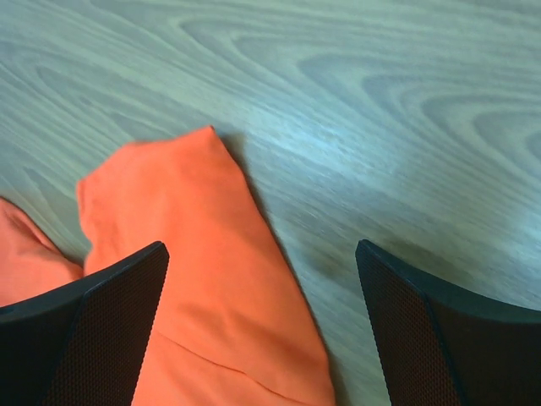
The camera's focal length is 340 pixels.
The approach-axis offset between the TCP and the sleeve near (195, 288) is 0.5 inches.
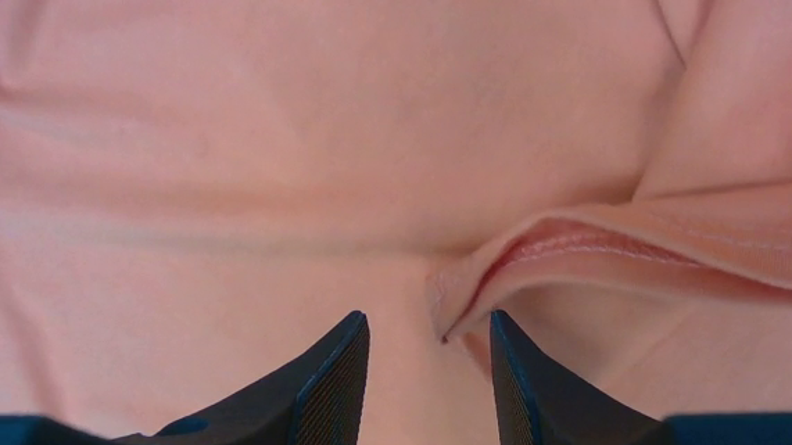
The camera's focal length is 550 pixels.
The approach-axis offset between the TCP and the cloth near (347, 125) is 2.4 inches.
